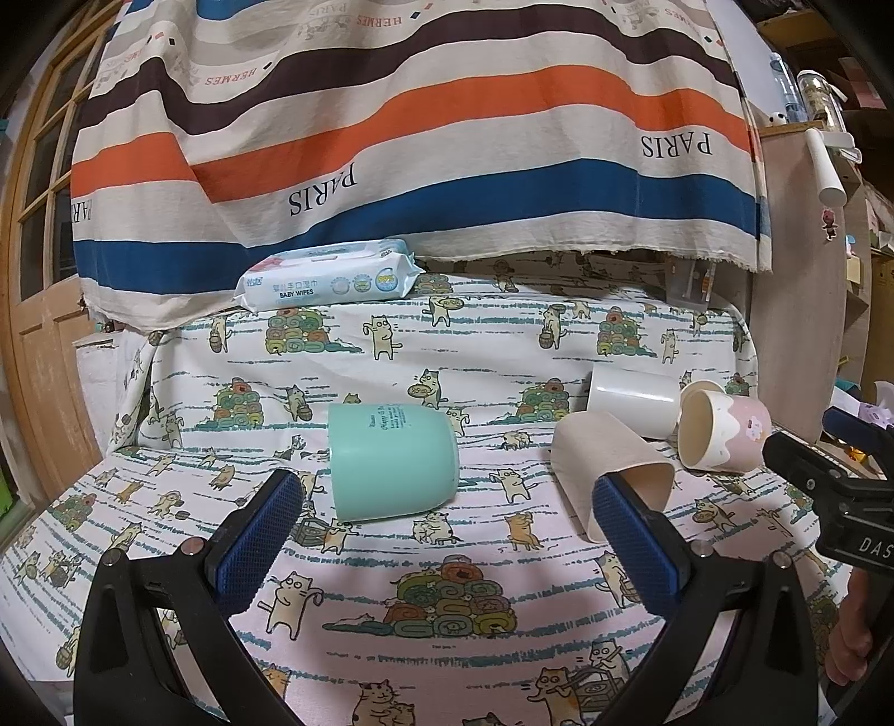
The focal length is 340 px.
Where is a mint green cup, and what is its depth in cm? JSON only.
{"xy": [392, 454], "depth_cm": 22.0}
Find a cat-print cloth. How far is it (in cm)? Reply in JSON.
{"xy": [476, 611], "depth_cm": 16.8}
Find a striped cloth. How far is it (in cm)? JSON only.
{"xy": [243, 132], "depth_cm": 29.6}
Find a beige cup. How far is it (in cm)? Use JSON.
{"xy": [591, 444], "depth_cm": 24.2}
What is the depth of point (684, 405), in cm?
31.6
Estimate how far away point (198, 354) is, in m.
0.347
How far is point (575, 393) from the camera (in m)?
0.426
